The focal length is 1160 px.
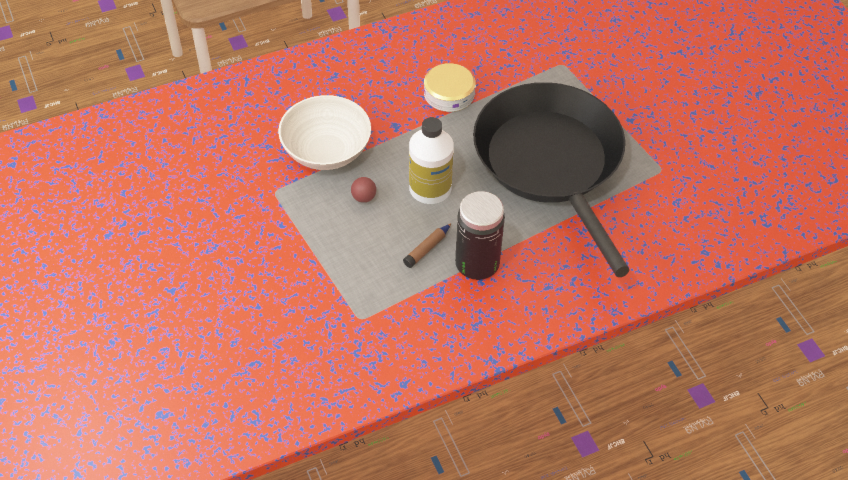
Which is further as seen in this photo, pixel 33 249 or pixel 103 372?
pixel 33 249

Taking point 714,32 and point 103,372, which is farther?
point 714,32

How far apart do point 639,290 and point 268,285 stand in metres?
0.547

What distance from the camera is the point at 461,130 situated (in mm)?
1897

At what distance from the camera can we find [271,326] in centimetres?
167.0

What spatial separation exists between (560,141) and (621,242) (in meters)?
0.214

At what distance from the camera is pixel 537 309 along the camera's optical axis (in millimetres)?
1692

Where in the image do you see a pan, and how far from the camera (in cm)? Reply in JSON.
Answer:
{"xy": [553, 149], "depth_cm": 187.0}

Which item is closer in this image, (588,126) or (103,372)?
(103,372)

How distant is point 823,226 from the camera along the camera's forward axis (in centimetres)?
178.8

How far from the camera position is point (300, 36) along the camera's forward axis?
3233 mm

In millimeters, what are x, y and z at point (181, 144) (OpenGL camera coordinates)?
(-391, 154, -1873)

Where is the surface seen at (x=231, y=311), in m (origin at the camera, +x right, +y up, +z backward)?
(-0.279, -0.104, -1.684)

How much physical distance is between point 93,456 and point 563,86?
0.928 meters

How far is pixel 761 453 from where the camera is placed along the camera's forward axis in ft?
8.169

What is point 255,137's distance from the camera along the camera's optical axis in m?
1.884

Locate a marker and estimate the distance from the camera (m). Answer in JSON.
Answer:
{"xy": [425, 246], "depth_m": 1.736}

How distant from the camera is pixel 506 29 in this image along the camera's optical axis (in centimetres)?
203.9

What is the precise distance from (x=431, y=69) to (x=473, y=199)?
1.231 feet
